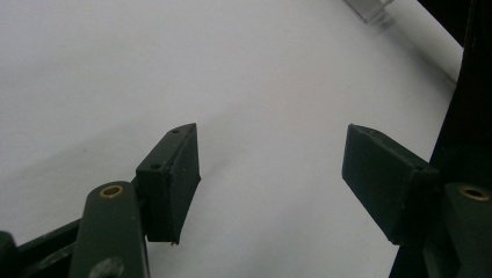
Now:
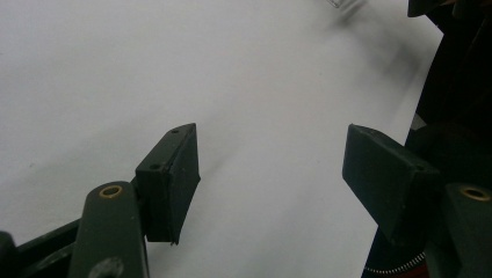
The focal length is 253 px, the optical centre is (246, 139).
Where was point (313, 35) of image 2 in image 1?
[343, 48]
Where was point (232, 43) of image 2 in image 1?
[267, 51]
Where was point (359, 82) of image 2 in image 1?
[385, 98]
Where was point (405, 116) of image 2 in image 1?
[430, 134]
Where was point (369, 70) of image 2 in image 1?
[395, 86]
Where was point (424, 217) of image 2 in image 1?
on the gripper
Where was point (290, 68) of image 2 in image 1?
[320, 79]
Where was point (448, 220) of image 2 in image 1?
on the gripper
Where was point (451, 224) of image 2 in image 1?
on the gripper
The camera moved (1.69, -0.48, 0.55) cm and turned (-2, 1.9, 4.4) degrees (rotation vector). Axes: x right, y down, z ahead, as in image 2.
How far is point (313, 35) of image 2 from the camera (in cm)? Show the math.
Same point in image 1: (343, 48)
Lens distortion: small
Without the rotation = (343, 48) rotated by (2, -1.9, -4.4) degrees = (327, 32)
Disparity in x = 327 − 313 = 14 px
Pixels from centre = 327 − 246 = 81 px
Depth = (focal length × move right − pixels from centre × move ahead) ÷ disparity = (253 × 1.69 − 81 × 0.55) ÷ 14 = (427.57 − 44.55) ÷ 14 = 383.02 ÷ 14 = 27.4 cm
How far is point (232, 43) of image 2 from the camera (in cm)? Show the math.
Same point in image 1: (267, 51)
Lens distortion: small
Without the rotation = (267, 51) rotated by (2, -1.9, -4.4) degrees = (252, 40)
Disparity in x = 252 − 232 = 20 px
Pixels from centre = 252 − 246 = 6 px
Depth = (focal length × move right − pixels from centre × move ahead) ÷ disparity = (253 × 1.69 − 6 × 0.55) ÷ 20 = (427.57 − 3.3) ÷ 20 = 424.27 ÷ 20 = 21.2 cm
